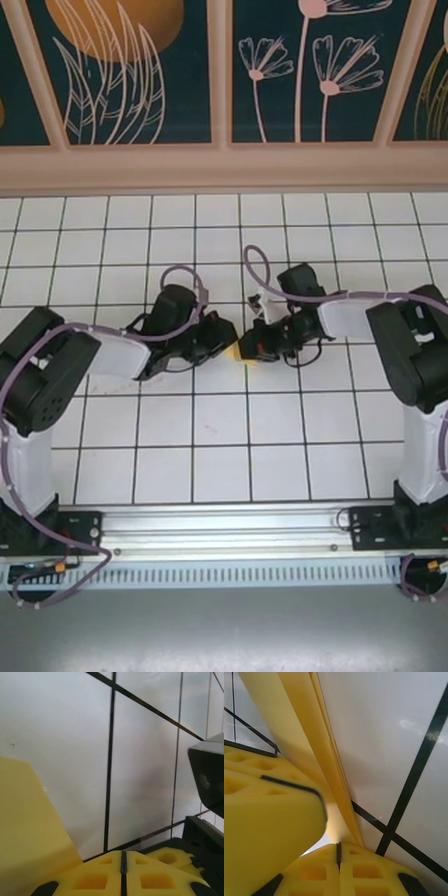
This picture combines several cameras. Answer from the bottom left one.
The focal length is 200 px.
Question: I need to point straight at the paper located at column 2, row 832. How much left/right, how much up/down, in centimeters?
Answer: left by 3.9, then up by 3.2

